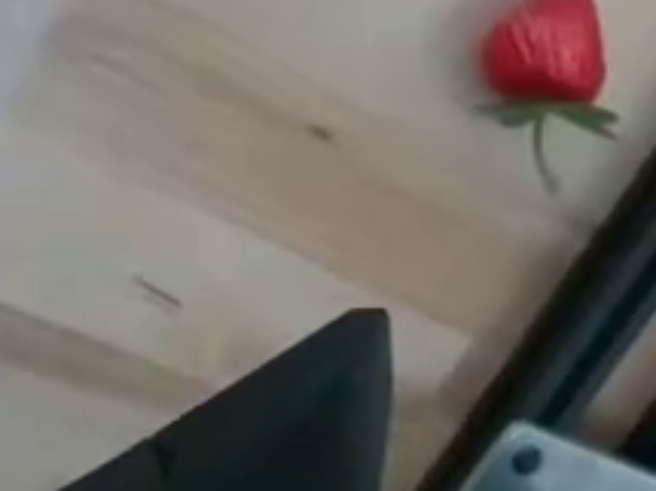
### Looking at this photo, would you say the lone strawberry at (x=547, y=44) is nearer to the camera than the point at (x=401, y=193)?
yes

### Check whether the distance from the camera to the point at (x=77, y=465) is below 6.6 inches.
no

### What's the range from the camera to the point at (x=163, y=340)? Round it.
11 inches

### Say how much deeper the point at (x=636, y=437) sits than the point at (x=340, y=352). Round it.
8 inches

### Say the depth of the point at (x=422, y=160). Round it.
11 inches

